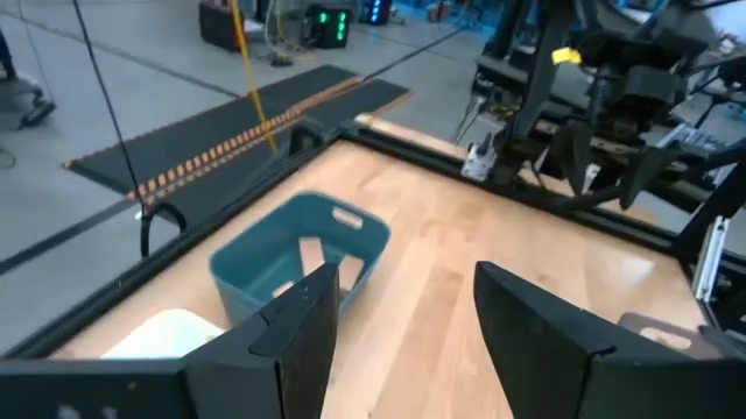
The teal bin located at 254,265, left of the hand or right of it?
left
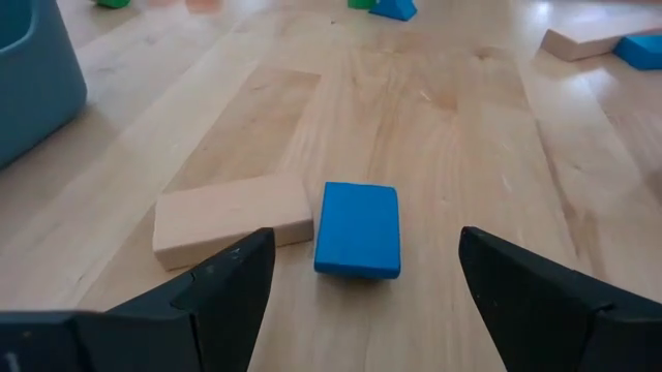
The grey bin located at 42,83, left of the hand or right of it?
left
